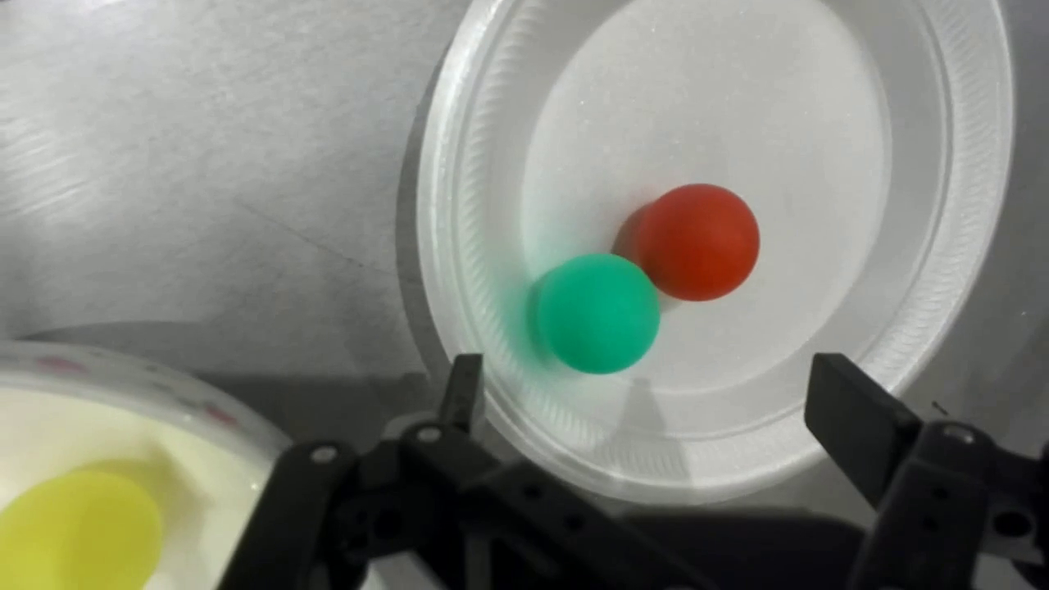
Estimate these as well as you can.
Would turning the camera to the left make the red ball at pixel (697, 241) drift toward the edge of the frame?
Yes.

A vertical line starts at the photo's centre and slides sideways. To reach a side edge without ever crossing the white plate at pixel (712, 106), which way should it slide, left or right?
Left.

